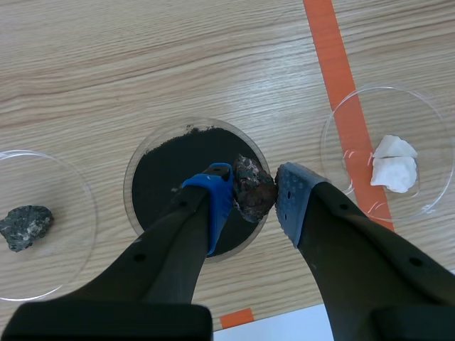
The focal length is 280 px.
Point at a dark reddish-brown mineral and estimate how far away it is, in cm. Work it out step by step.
Location: (254, 188)
Edges: (254, 161), (256, 223)
Size in the image = sqrt((256 - 254)^2 + (223 - 161)^2) = 62 px
Physical size ≈ 3.3 cm
Depth = focal length * physical size / size in the image = 280 * 3.3 / 62 = 14.9 cm
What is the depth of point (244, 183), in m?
0.140
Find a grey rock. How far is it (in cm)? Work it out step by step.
Location: (25, 226)
Edges: (16, 207), (36, 240)
Size in the image = sqrt((36 - 16)^2 + (240 - 207)^2) = 39 px
Physical size ≈ 2.3 cm
Depth = focal length * physical size / size in the image = 280 * 2.3 / 39 = 16.5 cm
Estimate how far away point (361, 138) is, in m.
0.193
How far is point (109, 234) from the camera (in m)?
0.179
